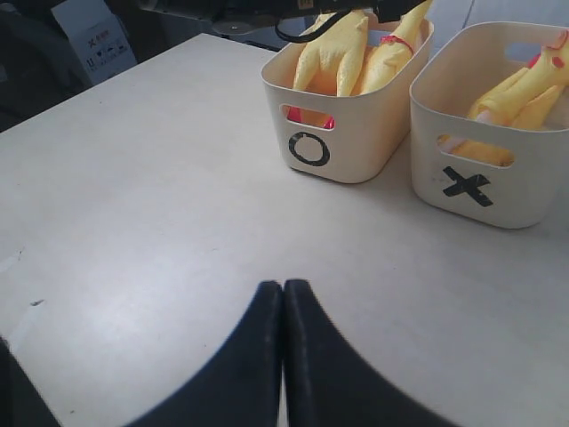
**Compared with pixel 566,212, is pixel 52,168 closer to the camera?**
No.

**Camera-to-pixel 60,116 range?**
887 millimetres.

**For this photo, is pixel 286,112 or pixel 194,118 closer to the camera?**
Pixel 286,112.

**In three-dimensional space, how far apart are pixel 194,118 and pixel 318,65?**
281 millimetres.

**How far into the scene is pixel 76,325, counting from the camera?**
496 millimetres.

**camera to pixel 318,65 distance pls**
625 millimetres.

